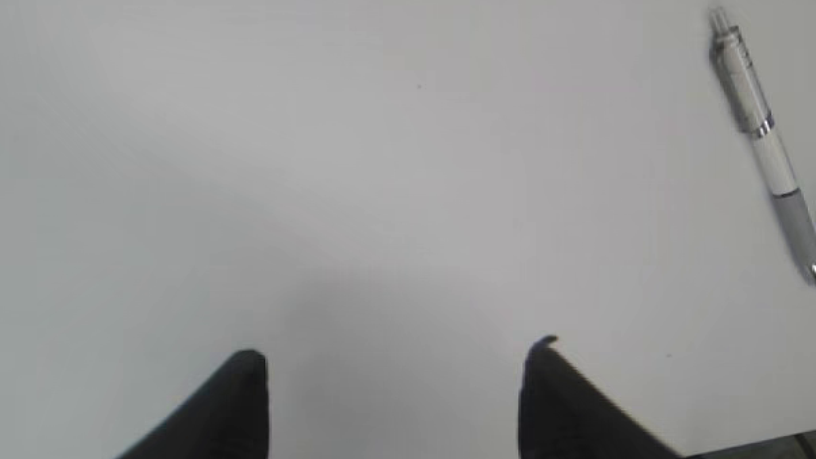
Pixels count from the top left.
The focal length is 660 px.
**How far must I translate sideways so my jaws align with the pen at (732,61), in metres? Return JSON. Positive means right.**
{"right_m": 0.158}

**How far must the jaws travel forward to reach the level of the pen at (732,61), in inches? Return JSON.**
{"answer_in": 8.5}

